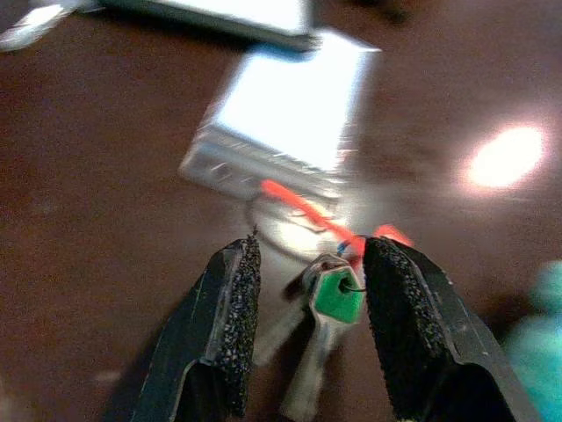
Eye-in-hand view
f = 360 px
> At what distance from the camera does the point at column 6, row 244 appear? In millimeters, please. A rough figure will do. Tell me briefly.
It's about 104 mm away.
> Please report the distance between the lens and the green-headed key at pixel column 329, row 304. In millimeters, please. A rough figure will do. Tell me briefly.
I'd say 113 mm.
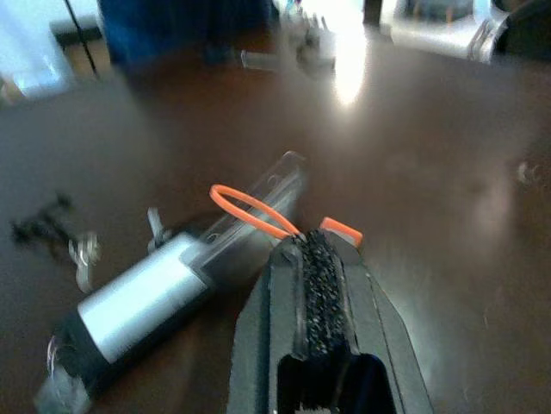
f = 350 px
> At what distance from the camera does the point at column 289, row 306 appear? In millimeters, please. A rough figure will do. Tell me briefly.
It's about 75 mm away.
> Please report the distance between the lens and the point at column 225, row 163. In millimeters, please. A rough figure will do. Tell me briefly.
I'd say 302 mm.
